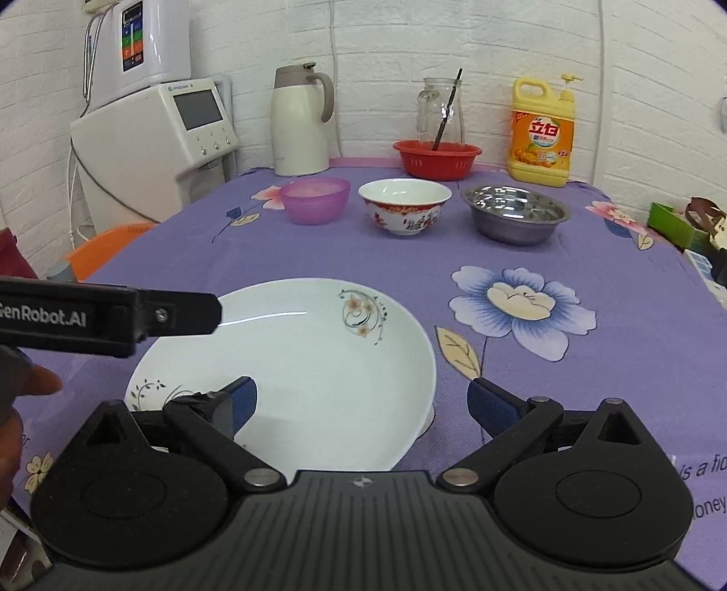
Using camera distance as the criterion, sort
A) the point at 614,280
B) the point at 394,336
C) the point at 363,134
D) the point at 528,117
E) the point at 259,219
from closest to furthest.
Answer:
the point at 394,336, the point at 614,280, the point at 259,219, the point at 528,117, the point at 363,134

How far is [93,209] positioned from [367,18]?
89.4 centimetres

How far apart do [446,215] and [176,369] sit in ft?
1.296

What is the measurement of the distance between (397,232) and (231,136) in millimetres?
625

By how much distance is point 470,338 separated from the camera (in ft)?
0.813

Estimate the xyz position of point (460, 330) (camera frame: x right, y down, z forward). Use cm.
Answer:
(7.4, 2.7, 25.6)

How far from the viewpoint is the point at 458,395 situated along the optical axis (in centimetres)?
20.3

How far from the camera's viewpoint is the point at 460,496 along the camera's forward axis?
0.165 ft

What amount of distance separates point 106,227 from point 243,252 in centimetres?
72.3

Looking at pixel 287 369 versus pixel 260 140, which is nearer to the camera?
pixel 287 369

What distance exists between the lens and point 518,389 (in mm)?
202

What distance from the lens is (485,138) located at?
2.330 feet

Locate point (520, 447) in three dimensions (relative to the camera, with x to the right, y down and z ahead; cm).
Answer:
(3.5, 3.4, 6.4)

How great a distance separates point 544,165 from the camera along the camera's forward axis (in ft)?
2.005

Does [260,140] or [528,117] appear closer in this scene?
[528,117]

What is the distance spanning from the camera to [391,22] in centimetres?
59.1

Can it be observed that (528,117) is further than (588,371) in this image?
Yes

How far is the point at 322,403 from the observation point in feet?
0.608

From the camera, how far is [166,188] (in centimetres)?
66.3

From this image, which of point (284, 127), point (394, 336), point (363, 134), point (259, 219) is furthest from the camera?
point (363, 134)

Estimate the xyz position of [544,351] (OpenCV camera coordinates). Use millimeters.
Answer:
(136, 42, 229)

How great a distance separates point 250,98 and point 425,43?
46.2 centimetres

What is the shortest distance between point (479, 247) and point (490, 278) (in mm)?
72
